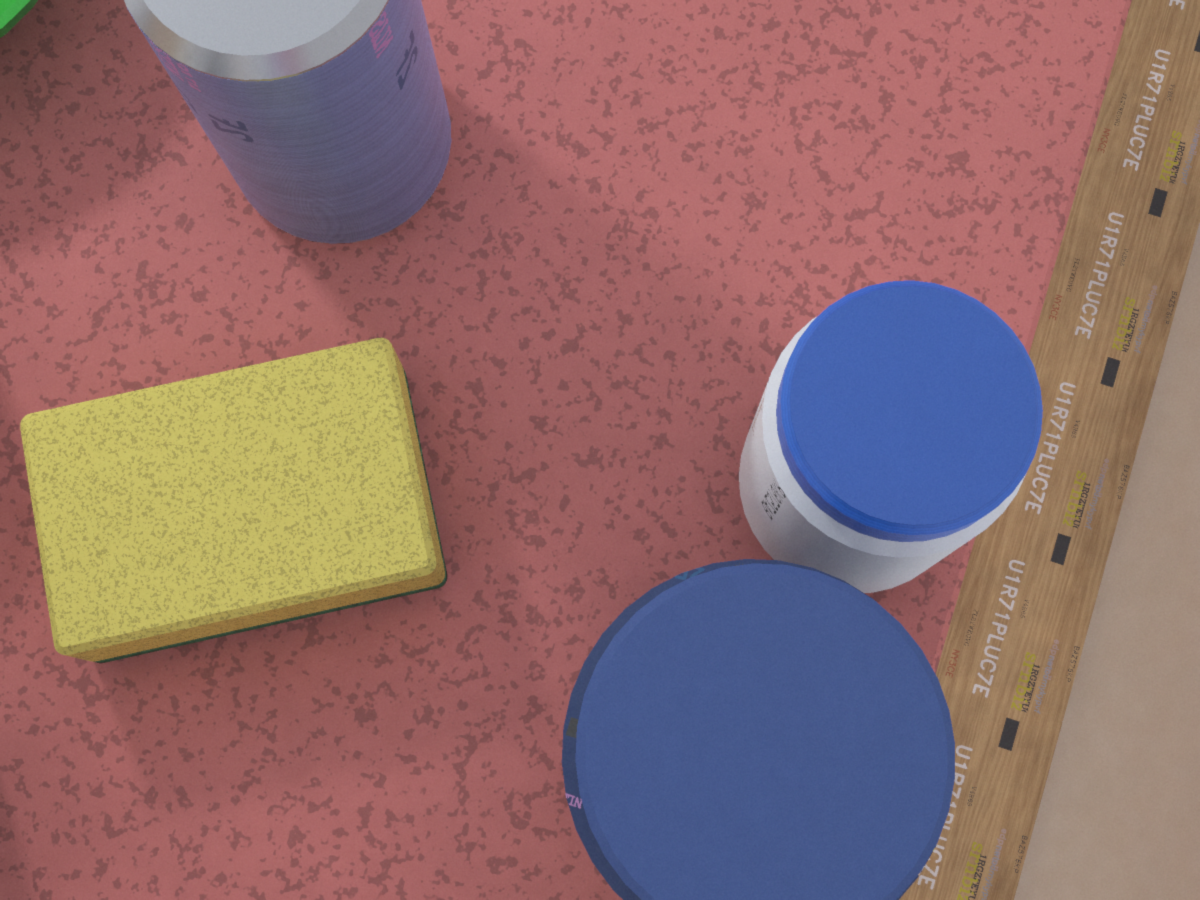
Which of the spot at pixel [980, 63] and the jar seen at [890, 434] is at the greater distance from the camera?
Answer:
The spot at pixel [980, 63]
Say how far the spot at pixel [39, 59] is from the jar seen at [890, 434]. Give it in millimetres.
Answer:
291 mm
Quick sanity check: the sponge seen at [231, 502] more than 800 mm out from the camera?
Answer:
No
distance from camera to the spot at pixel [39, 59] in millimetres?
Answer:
495 mm
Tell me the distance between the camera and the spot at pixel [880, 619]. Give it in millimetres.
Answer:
341 mm
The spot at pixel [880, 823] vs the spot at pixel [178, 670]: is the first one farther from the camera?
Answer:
No
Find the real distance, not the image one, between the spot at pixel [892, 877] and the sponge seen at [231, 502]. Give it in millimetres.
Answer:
202 mm
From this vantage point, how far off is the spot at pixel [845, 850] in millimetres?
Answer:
331 mm
